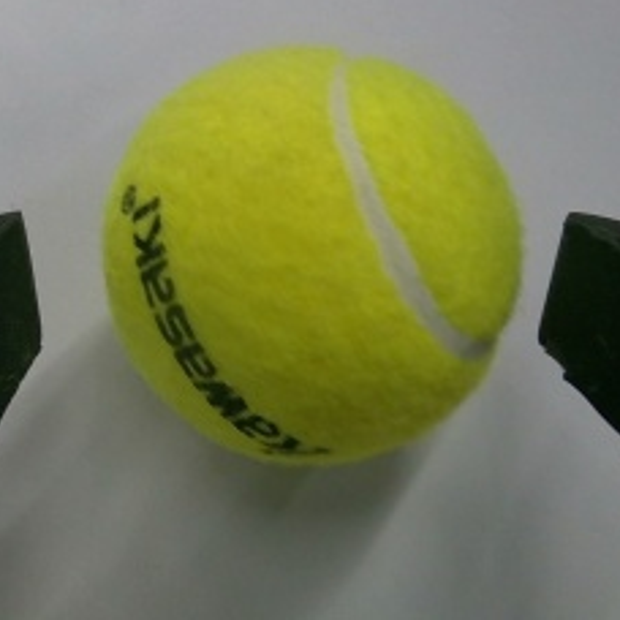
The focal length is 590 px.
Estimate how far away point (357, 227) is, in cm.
6.8
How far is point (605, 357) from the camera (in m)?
0.08
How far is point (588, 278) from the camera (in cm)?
8.6
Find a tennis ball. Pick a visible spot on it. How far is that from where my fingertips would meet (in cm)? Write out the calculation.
Where the fingertips would meet: pixel (278, 268), depth ~ 10.8 cm
Tennis ball: pixel (314, 229), depth ~ 6.8 cm
Ahead = object depth - fingertip depth = 6.8 - 10.8 = -4.0 cm
Right of the fingertips ~ 0.2 cm
Down from the fingertips ~ -0.3 cm
Straight-line distance = sqrt(ahead**2 + right**2 + down**2) = sqrt((-4.0)**2 + 0.2**2 + (-0.3)**2) = 4.0 cm
